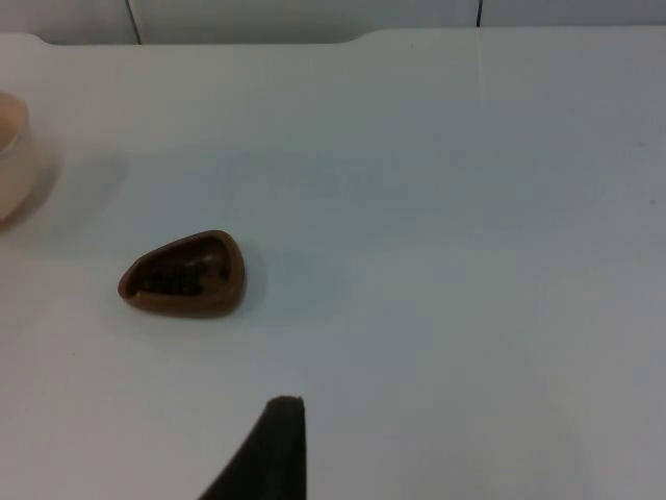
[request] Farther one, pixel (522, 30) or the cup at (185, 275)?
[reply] pixel (522, 30)
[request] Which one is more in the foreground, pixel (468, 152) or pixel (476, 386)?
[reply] pixel (476, 386)
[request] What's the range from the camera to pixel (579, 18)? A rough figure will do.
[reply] 72 cm
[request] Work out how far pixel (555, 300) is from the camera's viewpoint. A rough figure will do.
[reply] 47 cm
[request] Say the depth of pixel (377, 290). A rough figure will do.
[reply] 49 cm
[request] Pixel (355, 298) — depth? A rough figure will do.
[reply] 49 cm
